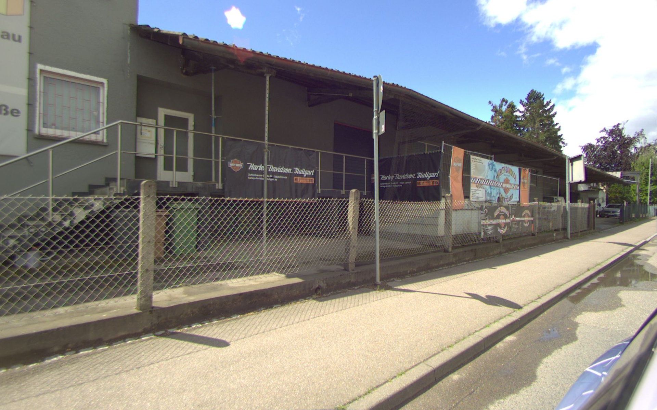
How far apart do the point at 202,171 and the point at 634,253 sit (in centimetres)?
1402

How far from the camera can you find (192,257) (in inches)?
262

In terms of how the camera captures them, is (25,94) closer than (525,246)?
Yes

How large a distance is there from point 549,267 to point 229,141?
7.63m

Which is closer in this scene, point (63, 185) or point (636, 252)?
point (63, 185)

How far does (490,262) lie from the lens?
7.78 m

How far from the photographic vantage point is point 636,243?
41.5ft

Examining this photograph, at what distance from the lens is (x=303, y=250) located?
311 inches

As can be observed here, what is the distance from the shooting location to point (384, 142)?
14.3 meters

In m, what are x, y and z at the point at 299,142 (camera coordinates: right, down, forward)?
(-0.81, -1.87, 11.31)

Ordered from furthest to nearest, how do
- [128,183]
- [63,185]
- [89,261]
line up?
[63,185], [128,183], [89,261]

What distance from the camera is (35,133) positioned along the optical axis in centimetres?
683

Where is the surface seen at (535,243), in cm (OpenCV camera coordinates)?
(697, 135, 1121)

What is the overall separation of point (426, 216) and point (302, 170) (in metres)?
3.73

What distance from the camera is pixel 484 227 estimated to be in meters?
8.55

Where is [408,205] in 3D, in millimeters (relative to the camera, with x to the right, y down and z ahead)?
(2532, 120, 10163)

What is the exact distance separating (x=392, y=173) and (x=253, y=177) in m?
4.31

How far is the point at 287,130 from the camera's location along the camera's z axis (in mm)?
10990

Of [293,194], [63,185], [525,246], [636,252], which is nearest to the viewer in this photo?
[63,185]

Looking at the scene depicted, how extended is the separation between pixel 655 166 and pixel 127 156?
64.6m

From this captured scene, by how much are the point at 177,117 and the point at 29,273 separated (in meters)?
6.58

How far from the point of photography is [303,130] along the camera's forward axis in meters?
11.4
